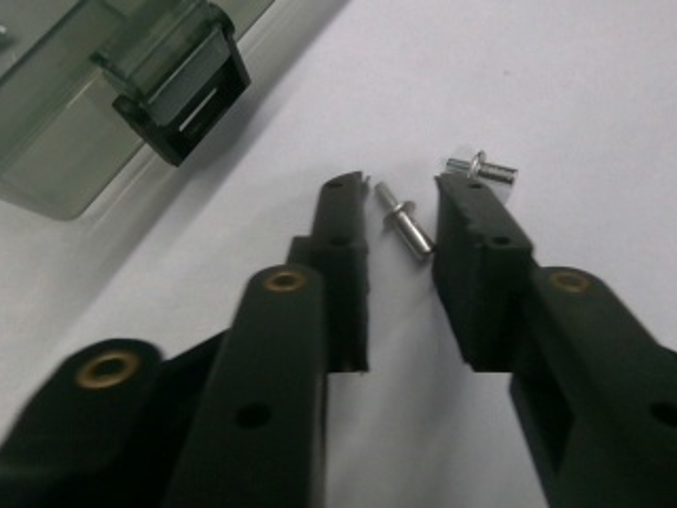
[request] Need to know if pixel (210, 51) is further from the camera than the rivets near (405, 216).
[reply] Nope.
